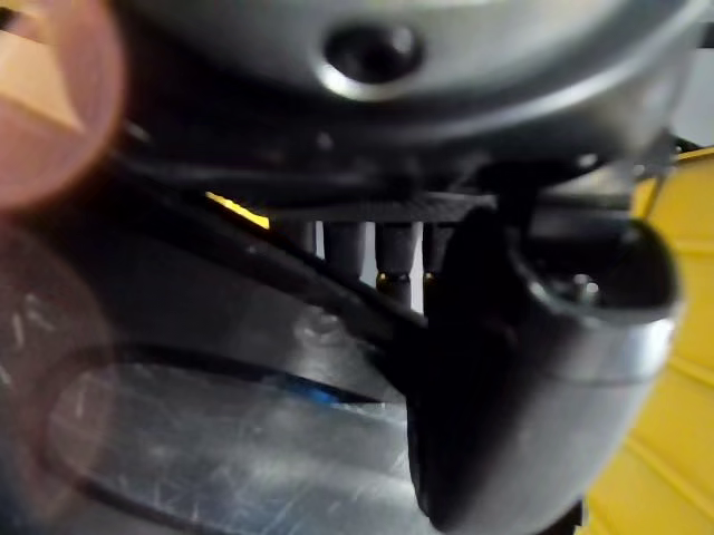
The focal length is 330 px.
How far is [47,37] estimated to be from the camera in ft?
0.14

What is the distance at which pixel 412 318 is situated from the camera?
0.08 meters

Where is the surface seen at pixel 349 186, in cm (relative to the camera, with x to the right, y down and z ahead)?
(-0.4, -1.7, 5.7)

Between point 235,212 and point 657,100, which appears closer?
point 657,100

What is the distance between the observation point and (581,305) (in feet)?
0.15

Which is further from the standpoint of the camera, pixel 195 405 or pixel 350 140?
pixel 195 405

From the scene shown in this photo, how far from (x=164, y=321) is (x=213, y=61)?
0.187ft

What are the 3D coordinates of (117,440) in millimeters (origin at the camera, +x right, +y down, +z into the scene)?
(-63, 39, 81)

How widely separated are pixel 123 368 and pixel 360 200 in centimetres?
6.9

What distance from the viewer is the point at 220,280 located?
2.97 inches

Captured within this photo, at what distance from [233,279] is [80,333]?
34 millimetres

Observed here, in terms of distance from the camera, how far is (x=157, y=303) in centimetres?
7.4

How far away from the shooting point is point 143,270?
2.78 inches

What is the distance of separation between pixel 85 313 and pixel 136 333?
0.01 metres

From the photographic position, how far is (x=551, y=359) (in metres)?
0.05

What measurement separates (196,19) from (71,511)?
107mm

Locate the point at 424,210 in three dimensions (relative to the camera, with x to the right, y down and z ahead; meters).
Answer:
(0.011, -0.016, 0.069)

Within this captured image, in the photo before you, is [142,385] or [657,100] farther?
[142,385]

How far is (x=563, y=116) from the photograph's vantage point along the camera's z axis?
0.04 metres

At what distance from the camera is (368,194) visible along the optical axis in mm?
60

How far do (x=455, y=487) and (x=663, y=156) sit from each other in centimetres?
6.6
